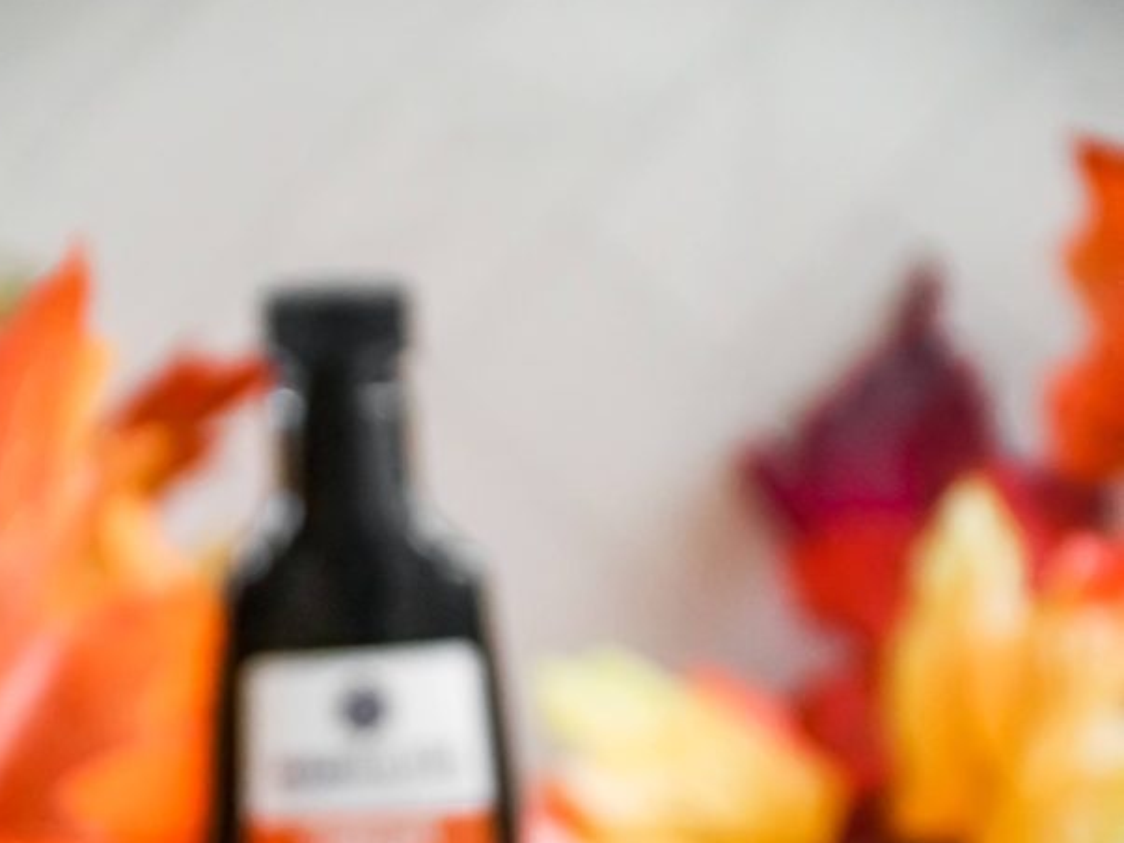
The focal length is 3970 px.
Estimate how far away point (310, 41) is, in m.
0.887
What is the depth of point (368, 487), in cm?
74.2
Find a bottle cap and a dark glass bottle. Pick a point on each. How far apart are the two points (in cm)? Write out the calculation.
Bottle cap: pixel (338, 323), depth ≈ 71.9 cm
Dark glass bottle: pixel (347, 707), depth ≈ 74.8 cm
Difference in the image plane ≈ 6.8 cm
Depth difference = 74.8 - 71.9 = 2.9 cm
Total distance = √(difference in the image plane² + depth difference²) = √(6.8² + 2.9²) = 7.4 cm
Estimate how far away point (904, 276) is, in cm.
93.9
